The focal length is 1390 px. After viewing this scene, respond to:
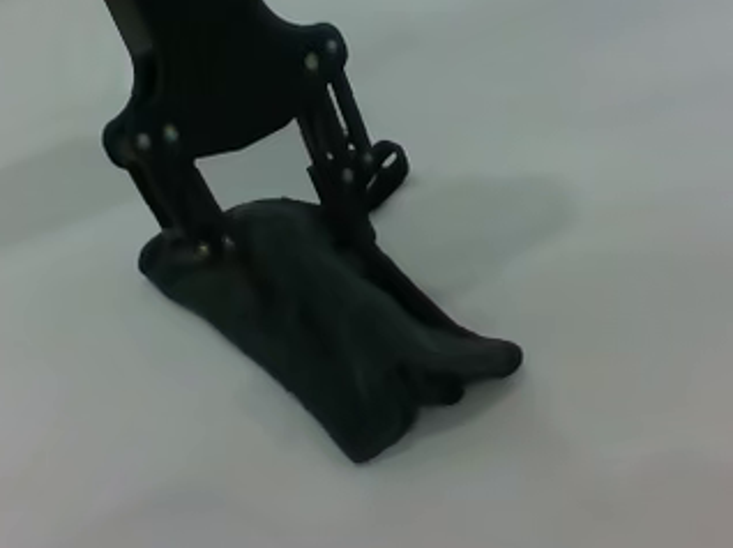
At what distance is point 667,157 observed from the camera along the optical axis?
0.569m

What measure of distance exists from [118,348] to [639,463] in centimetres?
18.5

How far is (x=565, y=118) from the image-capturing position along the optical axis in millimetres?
596

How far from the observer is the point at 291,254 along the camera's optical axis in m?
0.477

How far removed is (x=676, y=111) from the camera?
595 millimetres

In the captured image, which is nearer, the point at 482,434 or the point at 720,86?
the point at 482,434

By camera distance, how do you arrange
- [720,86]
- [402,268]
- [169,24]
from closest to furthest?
[169,24] < [402,268] < [720,86]

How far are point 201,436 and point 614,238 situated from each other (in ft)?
0.576

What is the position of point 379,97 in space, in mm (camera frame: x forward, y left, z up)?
(621, -6, 79)

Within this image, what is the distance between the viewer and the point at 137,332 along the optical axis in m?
0.503

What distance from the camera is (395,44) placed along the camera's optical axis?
2.159ft

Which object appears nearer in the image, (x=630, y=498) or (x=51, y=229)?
(x=630, y=498)

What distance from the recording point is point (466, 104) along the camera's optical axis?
0.611 meters

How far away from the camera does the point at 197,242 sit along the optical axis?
0.474m

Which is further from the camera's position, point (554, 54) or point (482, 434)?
point (554, 54)

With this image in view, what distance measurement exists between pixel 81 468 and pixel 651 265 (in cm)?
21.5

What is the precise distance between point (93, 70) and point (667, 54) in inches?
10.56

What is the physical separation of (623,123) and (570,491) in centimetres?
21.3

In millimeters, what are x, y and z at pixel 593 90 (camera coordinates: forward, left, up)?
(613, -99, 81)

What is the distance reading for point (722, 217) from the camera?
534 mm

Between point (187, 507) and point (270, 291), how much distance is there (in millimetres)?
80

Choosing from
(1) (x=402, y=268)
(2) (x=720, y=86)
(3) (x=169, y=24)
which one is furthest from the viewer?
(2) (x=720, y=86)

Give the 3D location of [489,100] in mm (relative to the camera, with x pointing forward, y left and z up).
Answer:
(612, -54, 77)
